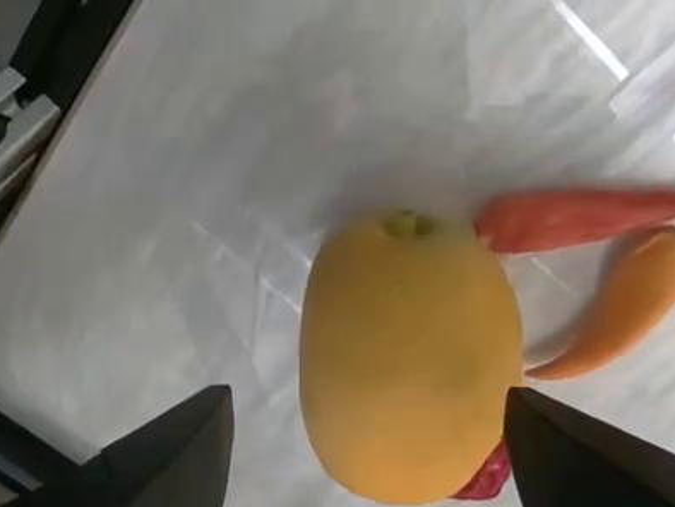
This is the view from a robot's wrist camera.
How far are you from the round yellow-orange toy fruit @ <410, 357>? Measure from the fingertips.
1.4 cm

